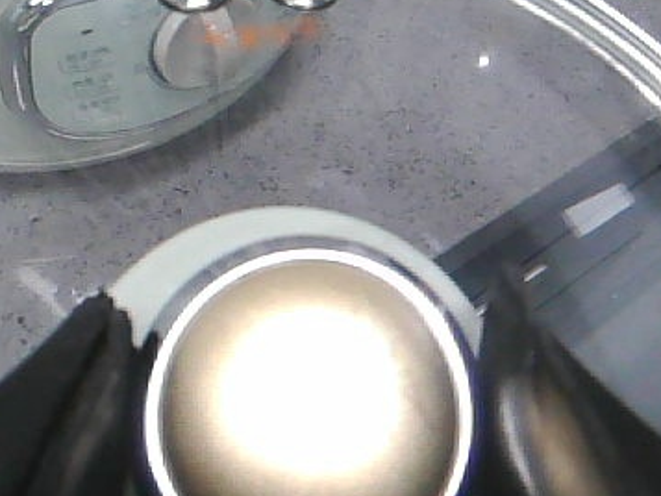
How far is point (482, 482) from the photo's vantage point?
0.11 meters

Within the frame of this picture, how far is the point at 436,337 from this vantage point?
4.44 inches

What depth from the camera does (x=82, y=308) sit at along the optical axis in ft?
0.37

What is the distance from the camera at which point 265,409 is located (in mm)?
109

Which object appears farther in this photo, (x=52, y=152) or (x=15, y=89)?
(x=52, y=152)

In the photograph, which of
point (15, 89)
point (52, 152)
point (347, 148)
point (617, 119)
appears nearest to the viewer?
point (15, 89)

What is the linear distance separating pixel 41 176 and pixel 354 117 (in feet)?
0.44

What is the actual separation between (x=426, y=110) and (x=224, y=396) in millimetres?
310

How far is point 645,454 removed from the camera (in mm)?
87

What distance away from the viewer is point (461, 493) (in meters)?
0.11

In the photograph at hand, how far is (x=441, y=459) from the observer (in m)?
0.11

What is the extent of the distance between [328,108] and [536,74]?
0.10 meters

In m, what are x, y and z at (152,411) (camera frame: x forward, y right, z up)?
(0.108, -0.021, -0.019)

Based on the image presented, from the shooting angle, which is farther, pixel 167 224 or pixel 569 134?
pixel 569 134

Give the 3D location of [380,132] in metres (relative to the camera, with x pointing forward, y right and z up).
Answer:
(0.395, 0.022, 0.051)

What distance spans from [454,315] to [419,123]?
0.29m

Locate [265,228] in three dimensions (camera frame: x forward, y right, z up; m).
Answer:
(0.126, -0.009, 0.003)

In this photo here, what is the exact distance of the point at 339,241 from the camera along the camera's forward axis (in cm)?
11.7

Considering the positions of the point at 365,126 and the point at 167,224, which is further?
the point at 365,126

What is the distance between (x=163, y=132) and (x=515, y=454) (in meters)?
0.25

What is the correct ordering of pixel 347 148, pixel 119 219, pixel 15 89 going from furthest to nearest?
pixel 347 148, pixel 119 219, pixel 15 89

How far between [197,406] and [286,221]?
3.1 cm

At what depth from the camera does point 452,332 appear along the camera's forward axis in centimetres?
11.3
